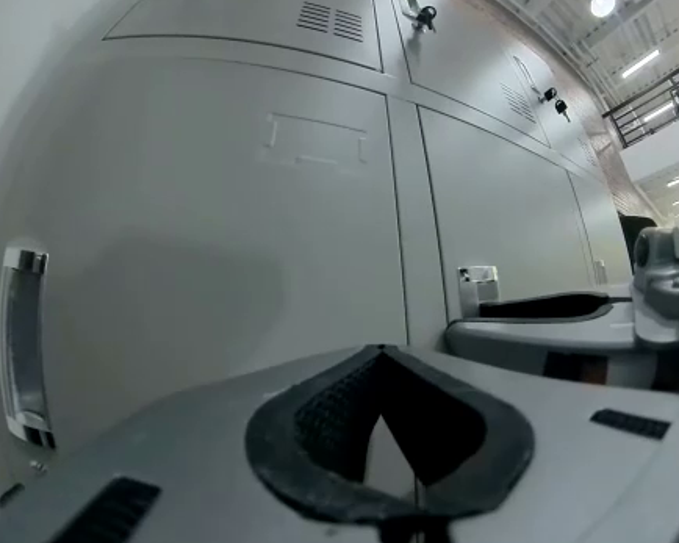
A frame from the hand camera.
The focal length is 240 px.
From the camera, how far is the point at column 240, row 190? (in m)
0.123 metres
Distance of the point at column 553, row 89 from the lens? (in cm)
24.4 centimetres
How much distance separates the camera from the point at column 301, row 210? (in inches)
5.1 inches
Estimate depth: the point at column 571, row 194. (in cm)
23.2 centimetres
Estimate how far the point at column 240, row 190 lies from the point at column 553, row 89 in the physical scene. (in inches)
21.0 inches
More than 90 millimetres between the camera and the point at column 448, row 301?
Yep
